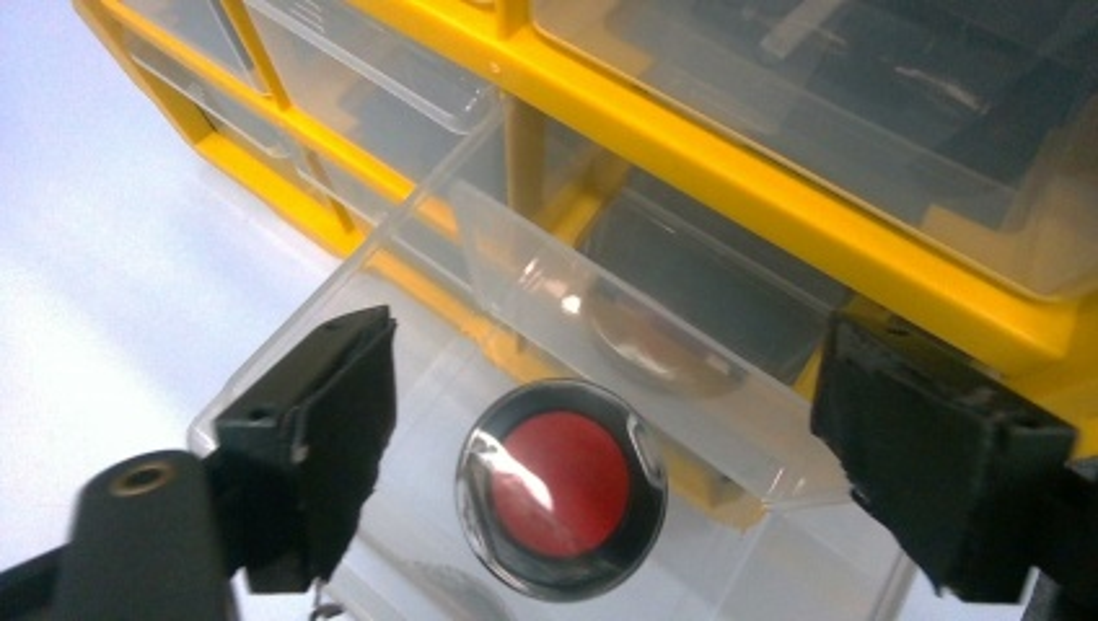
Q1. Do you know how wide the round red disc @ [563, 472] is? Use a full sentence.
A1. The real-world width of the round red disc @ [563, 472] is close to 4.0 cm.

